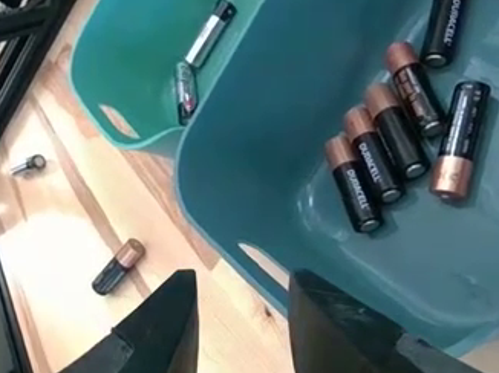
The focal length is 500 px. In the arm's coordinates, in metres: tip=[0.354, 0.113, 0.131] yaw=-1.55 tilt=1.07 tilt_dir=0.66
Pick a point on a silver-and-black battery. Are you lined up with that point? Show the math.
Silver-and-black battery: at (224, 12)
Going straight down, the gripper lands at: (471, 356)
Error right in the picture ≈ -0.106 m
Error up in the picture ≈ 0.242 m
Picture right, in the arm's axes = (cos(yaw), sin(yaw)) = (cos(-1.55), sin(-1.55)) = (0.021, -1.000)
Picture up, in the arm's axes = (-sin(yaw), cos(yaw)) = (1.000, 0.021)
Move = error right · picture right + error up · picture up = -0.106 · (0.021, -1.000) + 0.242 · (1.000, 0.021) = (0.240, 0.111) m
New position = tip + move = (0.354, 0.113) + (0.240, 0.111) = (0.594, 0.224) m
Distance to move = √(0.240² + 0.111²) = 0.264 m
Lined up (within 0.02 m)? 0.264 ≥ 0.02, so no
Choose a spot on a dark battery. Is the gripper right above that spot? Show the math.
Dark battery: at (472, 92)
Going straight down, the gripper lands at: (471, 356)
Error right in the picture ≈ 0.028 m
Error up in the picture ≈ 0.099 m
Picture right, in the arm's axes = (cos(yaw), sin(yaw)) = (cos(-1.55), sin(-1.55)) = (0.021, -1.000)
Picture up, in the arm's axes = (-sin(yaw), cos(yaw)) = (1.000, 0.021)
Move = error right · picture right + error up · picture up = 0.028 · (0.021, -1.000) + 0.099 · (1.000, 0.021) = (0.100, -0.026) m
New position = tip + move = (0.354, 0.113) + (0.100, -0.026) = (0.454, 0.087) m
Distance to move = √(0.100² + (-0.026)²) = 0.103 m
Lined up (within 0.02 m)? 0.103 ≥ 0.02, so no
